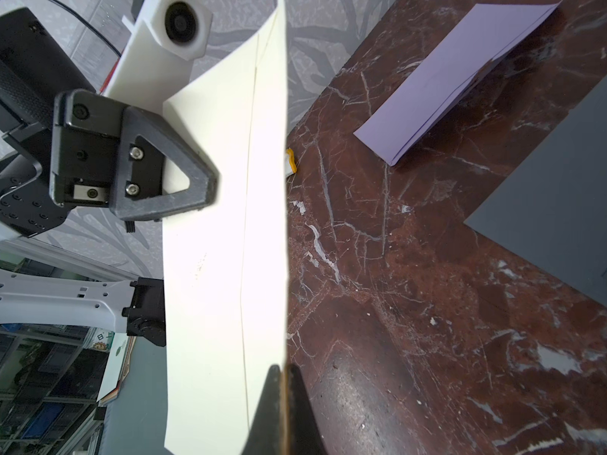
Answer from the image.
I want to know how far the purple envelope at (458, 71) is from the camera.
The purple envelope at (458, 71) sits about 351 millimeters away.
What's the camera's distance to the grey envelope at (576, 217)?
217 millimeters.
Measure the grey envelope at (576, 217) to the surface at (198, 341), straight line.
They're about 290 millimeters apart.
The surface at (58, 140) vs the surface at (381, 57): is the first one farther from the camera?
No.
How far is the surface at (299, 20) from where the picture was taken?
538 millimeters, roughly.
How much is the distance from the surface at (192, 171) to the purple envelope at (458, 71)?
Around 375 millimeters.
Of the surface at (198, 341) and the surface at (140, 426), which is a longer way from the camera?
The farther one is the surface at (140, 426).
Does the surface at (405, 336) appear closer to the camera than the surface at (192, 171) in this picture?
No.
